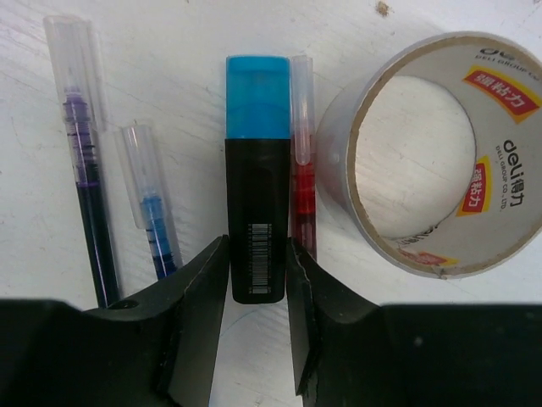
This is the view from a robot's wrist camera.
Taking its longest dimension, the blue-capped marker @ 258,133 measures about 10.4 cm.
The real-world width of the blue-capped marker @ 258,133 is close to 2.6 cm.
The camera depth at the blue marker @ 146,186 is 14.7 cm.
The distance between the lens and the blue-capped marker @ 258,133 is 13.3 cm.
